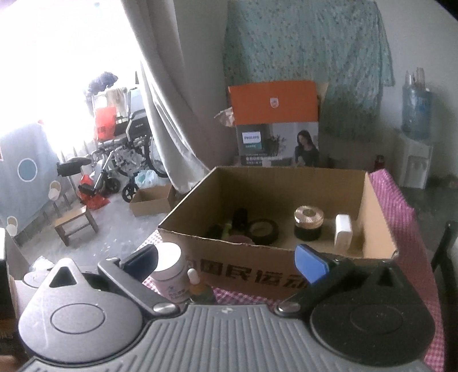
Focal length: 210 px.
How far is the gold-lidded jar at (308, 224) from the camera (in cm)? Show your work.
Real span ≈ 6.4 cm
Edge pixels: (308, 241), (309, 205)
Apparent span = sqrt((309 - 308)^2 + (241 - 205)^2) = 36 px
Depth = focal length * real span / apparent span = 210 * 6.4 / 36 = 37.3 cm
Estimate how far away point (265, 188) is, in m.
0.417
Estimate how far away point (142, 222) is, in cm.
130.3
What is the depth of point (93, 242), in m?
1.181
